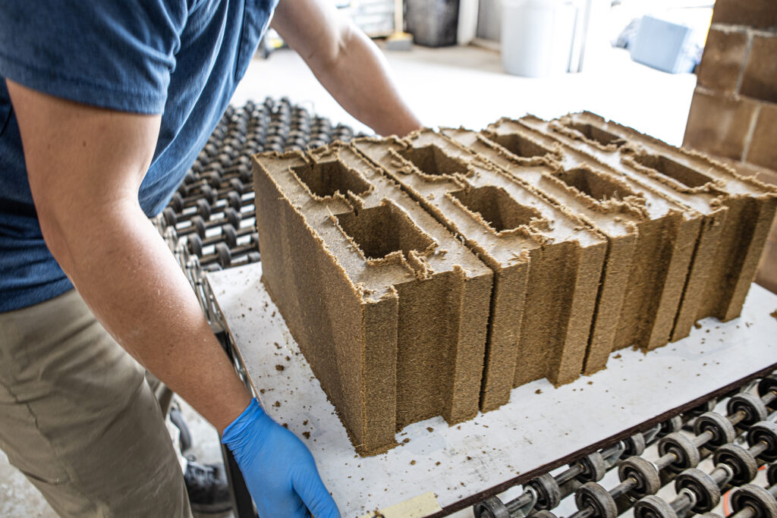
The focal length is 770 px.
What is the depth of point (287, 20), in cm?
119.9
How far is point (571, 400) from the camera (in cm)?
93.6
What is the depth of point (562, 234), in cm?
86.8
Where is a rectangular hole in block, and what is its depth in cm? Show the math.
Pixel: (383, 230)
Edge pixels: (337, 220), (433, 241)
Apparent span = √((433 − 337)² + (241 − 220)²) = 98 px
Actual span ≈ 12.0 cm
Distance from the camera = focal length × actual span ÷ apparent span = 770 × 12.0 ÷ 98 = 94.3 cm
